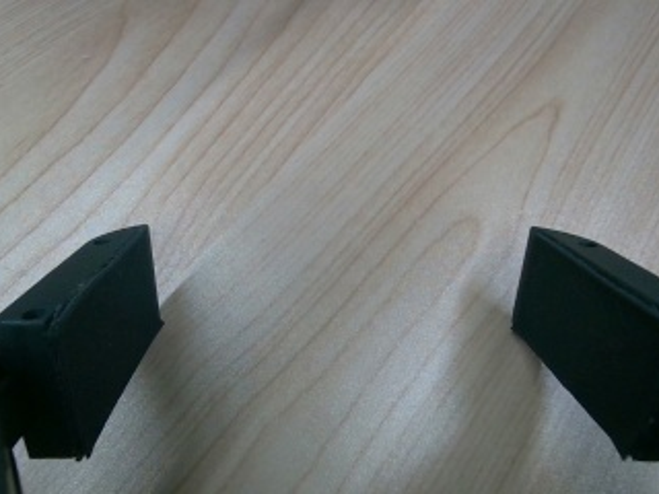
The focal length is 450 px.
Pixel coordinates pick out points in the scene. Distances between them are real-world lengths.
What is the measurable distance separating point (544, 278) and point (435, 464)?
1.68 inches

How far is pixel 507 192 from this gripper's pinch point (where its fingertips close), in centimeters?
5.0

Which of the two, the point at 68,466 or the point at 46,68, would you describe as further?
the point at 46,68

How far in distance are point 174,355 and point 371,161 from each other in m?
0.071

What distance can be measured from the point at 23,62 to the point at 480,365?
0.155m

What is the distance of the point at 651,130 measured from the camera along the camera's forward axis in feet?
0.438

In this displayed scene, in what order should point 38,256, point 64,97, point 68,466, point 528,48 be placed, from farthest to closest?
point 528,48 → point 64,97 → point 38,256 → point 68,466

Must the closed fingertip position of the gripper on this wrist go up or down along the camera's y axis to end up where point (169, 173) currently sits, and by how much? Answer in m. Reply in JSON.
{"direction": "up", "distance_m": 0.027}

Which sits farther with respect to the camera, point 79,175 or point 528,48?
point 528,48

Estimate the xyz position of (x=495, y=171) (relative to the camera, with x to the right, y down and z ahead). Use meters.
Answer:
(0.044, -0.020, 0.124)

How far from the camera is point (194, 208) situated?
113mm

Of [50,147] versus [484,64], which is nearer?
[50,147]

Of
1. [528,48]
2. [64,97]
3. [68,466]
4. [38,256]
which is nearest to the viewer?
[68,466]

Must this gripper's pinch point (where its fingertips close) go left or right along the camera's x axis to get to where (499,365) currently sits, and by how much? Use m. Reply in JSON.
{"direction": "right", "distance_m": 0.035}

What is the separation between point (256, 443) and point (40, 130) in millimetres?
104

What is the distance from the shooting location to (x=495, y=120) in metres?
0.132

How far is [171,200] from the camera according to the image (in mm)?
113

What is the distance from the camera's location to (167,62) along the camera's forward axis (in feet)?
0.441

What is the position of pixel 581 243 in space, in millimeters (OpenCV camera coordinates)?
(46, -1, 85)

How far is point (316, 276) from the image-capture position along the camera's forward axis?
0.351ft

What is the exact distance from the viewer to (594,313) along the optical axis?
0.244ft

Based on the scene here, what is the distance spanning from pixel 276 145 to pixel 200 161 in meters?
0.021

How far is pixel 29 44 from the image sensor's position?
5.30 inches

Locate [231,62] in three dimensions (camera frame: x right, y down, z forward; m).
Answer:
(-0.030, -0.057, 0.136)

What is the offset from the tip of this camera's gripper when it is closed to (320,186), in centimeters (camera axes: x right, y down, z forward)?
(-0.5, -2.4, 0.4)

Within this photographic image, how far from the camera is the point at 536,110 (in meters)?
0.135

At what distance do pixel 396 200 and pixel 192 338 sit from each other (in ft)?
0.200
